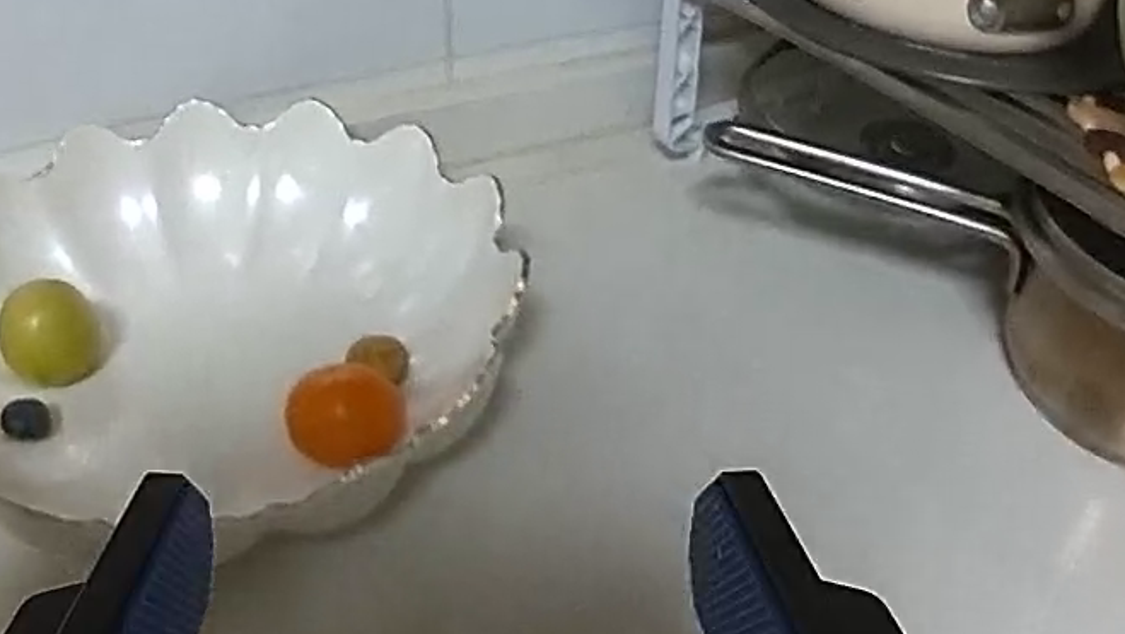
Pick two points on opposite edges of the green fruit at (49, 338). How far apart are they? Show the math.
Actual size ≈ 4.7 cm
Edges: (45, 278), (53, 384)
Size in pixels = sqrt((53 - 45)^2 + (384 - 278)^2) = 106 px
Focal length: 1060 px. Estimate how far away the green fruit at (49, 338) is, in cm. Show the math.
Depth = focal length * actual size / size in pixels = 1060 * 4.7 / 106 = 47.0 cm
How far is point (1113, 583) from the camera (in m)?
0.34
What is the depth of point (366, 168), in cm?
52.2
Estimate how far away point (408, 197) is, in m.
0.50
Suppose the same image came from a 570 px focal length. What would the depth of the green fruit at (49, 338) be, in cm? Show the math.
Depth = focal length * actual size / size in pixels = 570 * 4.7 / 106 = 25.3 cm
